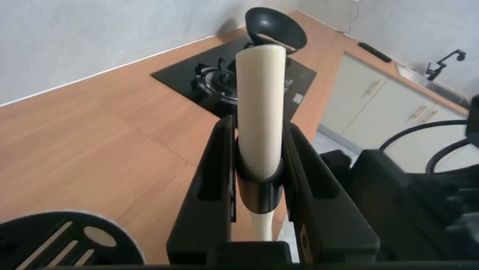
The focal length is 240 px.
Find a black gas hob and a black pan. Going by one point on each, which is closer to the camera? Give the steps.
Black gas hob: pixel (217, 75), depth ~ 75.9 cm
Black pan: pixel (276, 28), depth ~ 109.2 cm
Depths: 75.9 < 109.2
Closer: black gas hob
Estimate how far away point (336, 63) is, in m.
1.37
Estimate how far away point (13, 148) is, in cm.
39.6
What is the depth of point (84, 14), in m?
0.48
